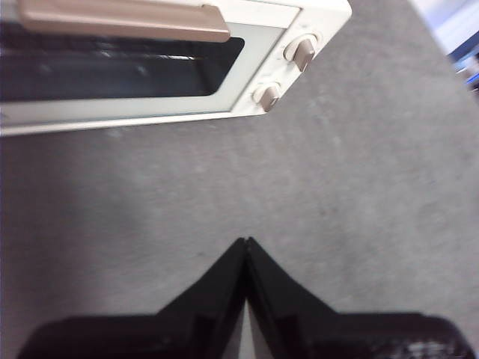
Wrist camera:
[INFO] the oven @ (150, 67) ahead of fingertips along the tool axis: 8.9 in
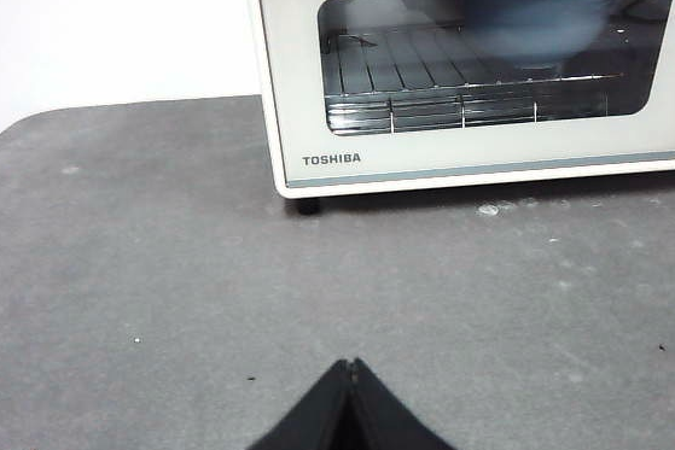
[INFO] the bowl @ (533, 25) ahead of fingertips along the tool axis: 11.0 in
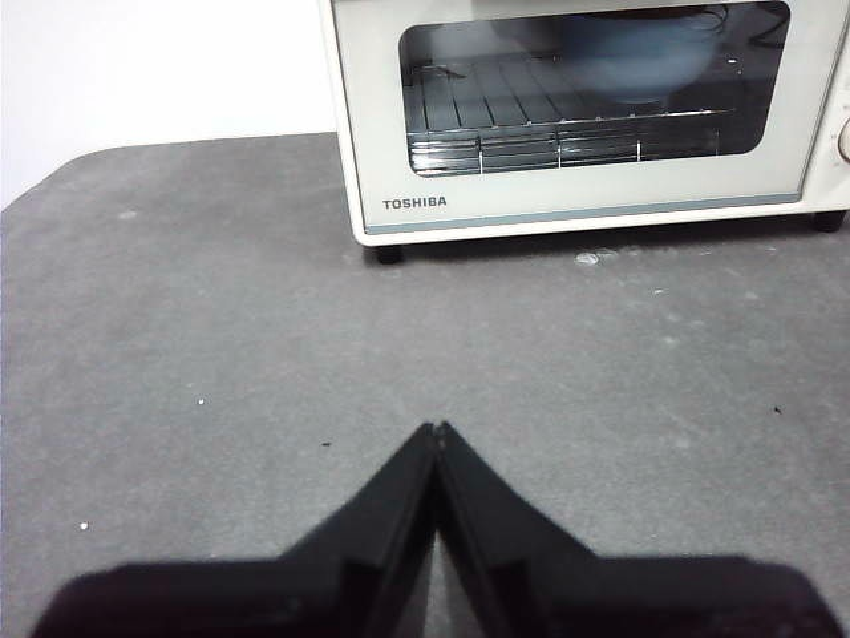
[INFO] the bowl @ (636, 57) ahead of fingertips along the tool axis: 11.0 in
